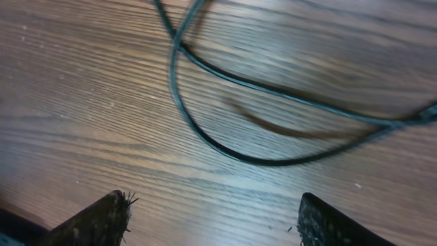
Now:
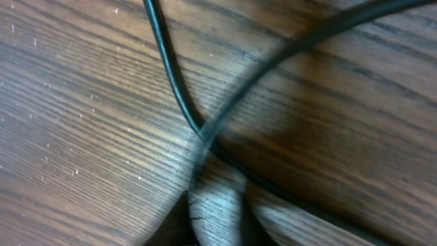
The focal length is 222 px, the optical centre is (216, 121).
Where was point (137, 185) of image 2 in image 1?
[152, 103]
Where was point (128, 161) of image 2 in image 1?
[144, 86]
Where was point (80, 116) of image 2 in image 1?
[112, 61]
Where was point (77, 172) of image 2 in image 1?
[113, 105]
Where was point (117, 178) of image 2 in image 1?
[139, 101]
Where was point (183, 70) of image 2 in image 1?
[168, 13]
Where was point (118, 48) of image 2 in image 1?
[130, 8]
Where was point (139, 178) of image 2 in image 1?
[152, 97]
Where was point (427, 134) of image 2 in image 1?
[305, 20]
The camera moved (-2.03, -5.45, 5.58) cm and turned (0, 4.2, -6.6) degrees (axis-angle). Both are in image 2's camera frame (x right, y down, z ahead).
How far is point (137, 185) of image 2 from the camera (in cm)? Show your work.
In image 1: (152, 103)
Lens distortion: small
Without the rotation = (152, 103) rotated by (0, -4.2, 6.6) degrees = (137, 94)
Shift in y = 94 - 185 = -91 px
Pixels from centre = 94 - 121 = -27 px
Depth = (focal length * move down - pixels from centre * move ahead) / shift = (222 * (-5.45) - (-27) * 5.58) / (-91) = (-1209.9 - (-150.66)) / (-91) = -1059.24 / (-91) = 11.6 cm
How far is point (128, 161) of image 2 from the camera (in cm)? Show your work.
In image 1: (144, 86)
Lens distortion: small
Without the rotation = (144, 86) rotated by (0, -4.2, 6.6) degrees = (130, 76)
Shift in y = 76 - 161 = -85 px
Pixels from centre = 76 - 121 = -45 px
Depth = (focal length * move down - pixels from centre * move ahead) / shift = (222 * (-5.45) - (-45) * 5.58) / (-85) = (-1209.9 - (-251.1)) / (-85) = -958.8 / (-85) = 11.3 cm
